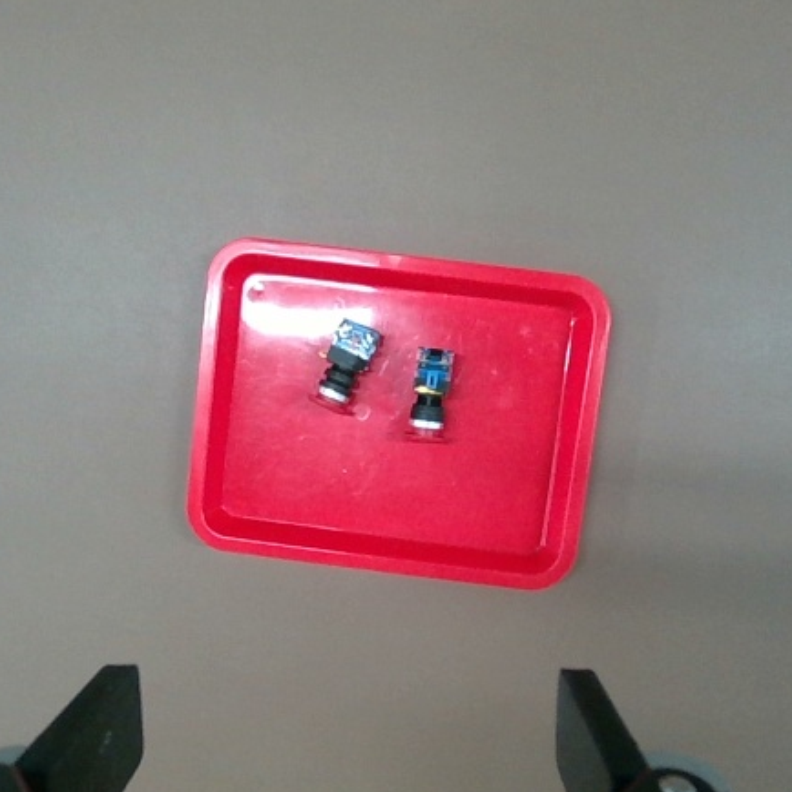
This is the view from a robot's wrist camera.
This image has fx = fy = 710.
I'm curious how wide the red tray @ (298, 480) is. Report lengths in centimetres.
Best guess: 33.2 centimetres.

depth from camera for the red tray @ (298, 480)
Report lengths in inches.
I'd estimate 24.6 inches.

